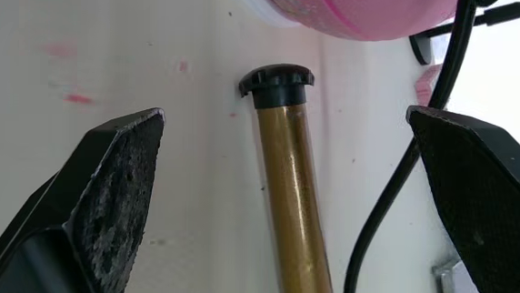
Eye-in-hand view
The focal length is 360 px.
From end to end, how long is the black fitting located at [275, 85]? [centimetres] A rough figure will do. roughly 5 cm
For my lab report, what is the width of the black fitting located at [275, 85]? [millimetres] roughly 24 mm
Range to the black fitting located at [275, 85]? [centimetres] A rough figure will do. roughly 21 cm
